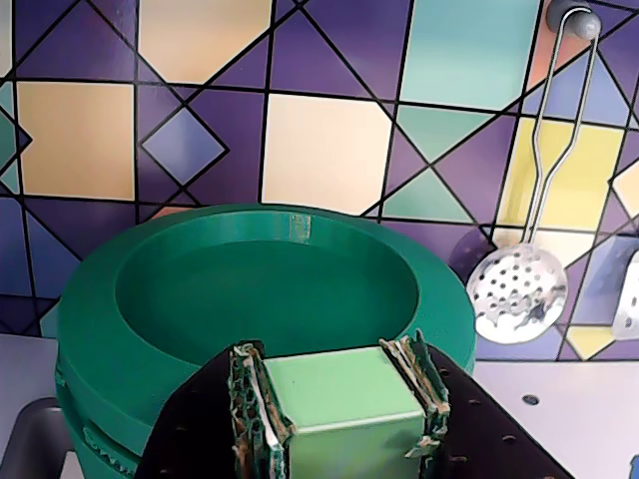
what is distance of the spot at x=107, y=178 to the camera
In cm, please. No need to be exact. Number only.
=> 28
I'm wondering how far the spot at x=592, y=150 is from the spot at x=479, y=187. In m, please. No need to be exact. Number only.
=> 0.06
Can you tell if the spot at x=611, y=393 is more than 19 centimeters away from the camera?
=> yes
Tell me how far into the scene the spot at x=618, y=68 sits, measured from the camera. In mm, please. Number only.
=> 289
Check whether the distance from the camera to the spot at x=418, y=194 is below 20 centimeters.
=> no
